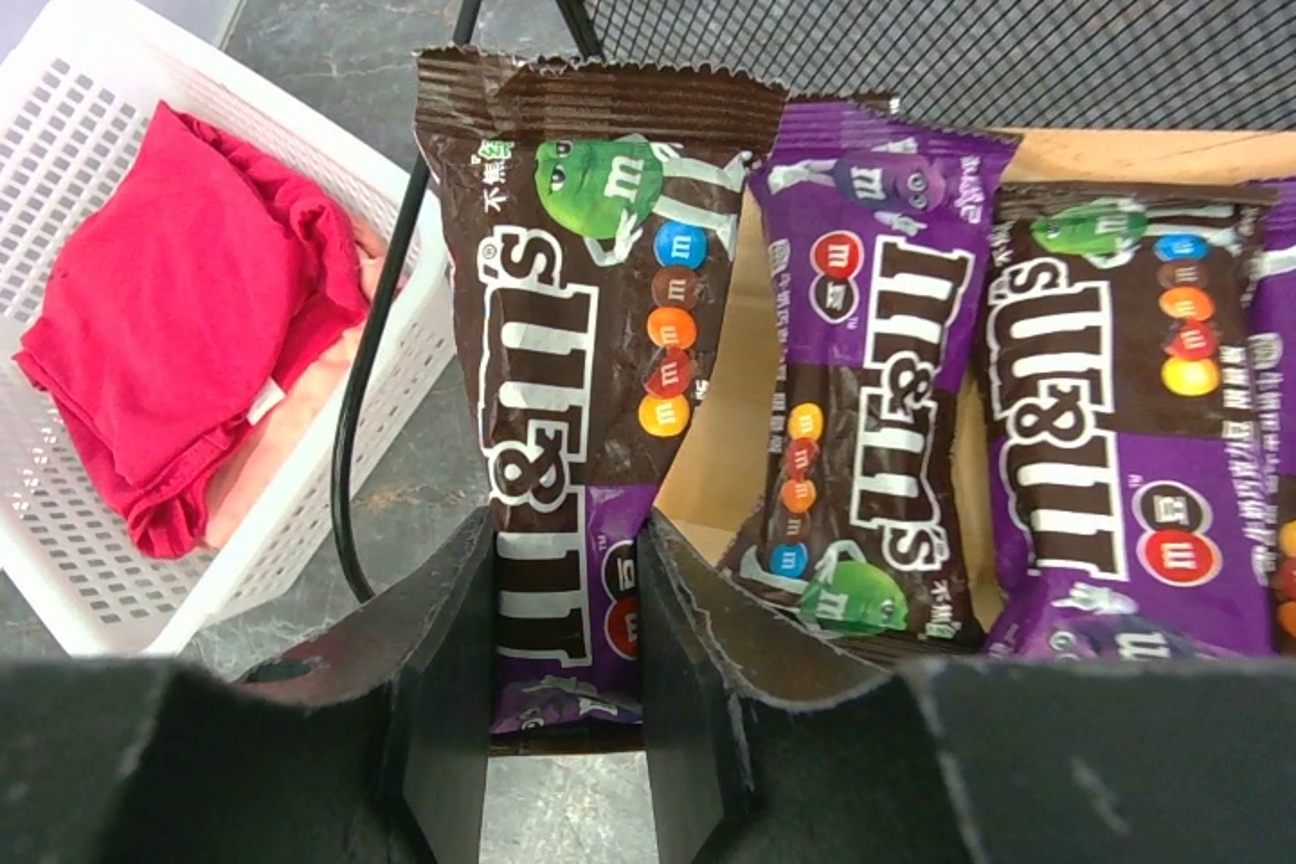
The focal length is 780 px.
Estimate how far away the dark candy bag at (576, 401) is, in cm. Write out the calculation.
Real size ≈ 11.1 cm
Edge pixels: (551, 725), (604, 63)
Apparent size = √((604 - 551)² + (725 - 63)²) = 664 px
Depth = focal length · real size / apparent size = 780 · 11.1 / 664 = 13.0 cm
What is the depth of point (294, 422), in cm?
43.1
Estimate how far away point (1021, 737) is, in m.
0.03
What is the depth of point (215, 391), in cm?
42.1
